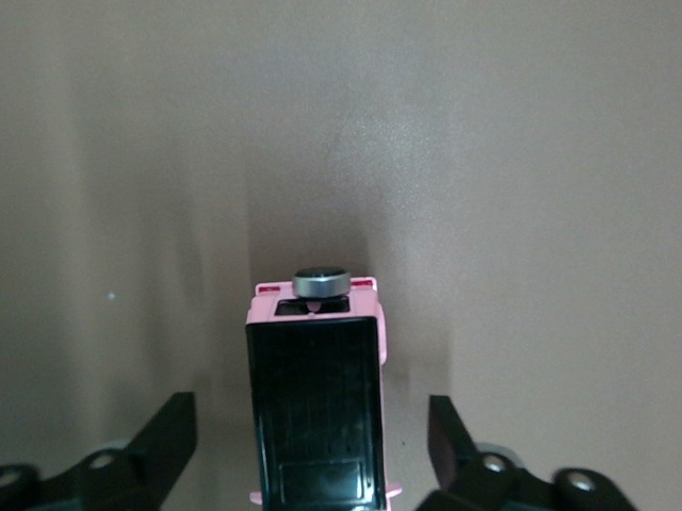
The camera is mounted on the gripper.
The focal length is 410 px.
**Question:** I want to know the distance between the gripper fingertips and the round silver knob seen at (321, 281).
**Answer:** ~2.3 inches

